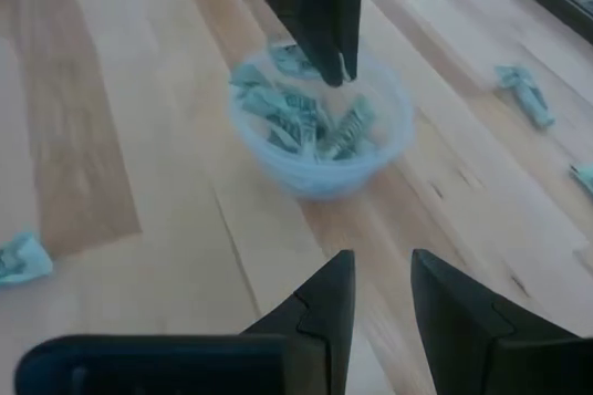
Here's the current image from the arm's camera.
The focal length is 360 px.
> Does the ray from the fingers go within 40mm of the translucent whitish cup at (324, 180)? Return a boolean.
true
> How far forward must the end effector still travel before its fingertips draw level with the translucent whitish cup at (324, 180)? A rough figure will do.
It's 0.08m.
